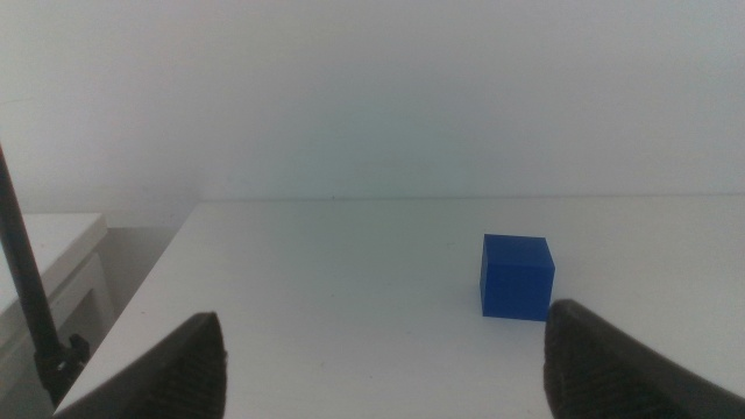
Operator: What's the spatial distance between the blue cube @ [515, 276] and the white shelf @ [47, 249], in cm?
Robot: 46.1 centimeters.
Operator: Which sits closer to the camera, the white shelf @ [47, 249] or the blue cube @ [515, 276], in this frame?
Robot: The blue cube.
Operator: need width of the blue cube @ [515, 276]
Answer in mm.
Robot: 54 millimeters.
